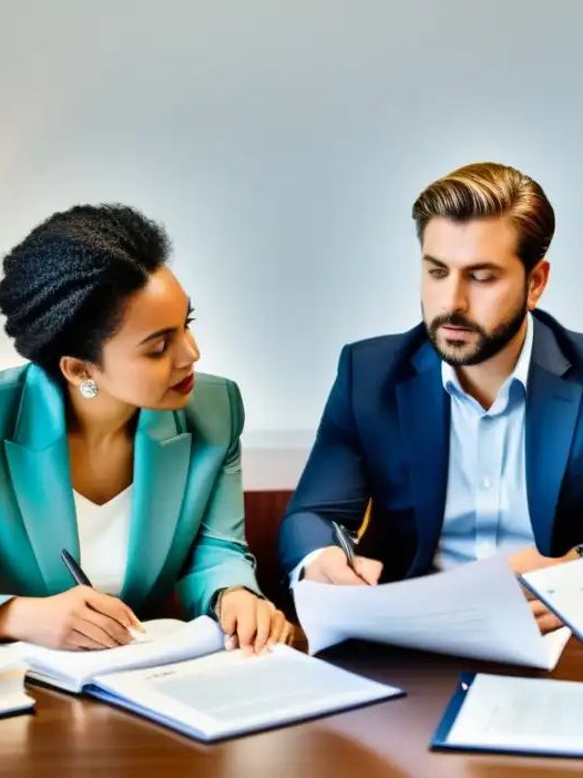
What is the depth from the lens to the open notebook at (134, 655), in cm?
156.4
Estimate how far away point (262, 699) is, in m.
1.457
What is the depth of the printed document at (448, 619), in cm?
154.5
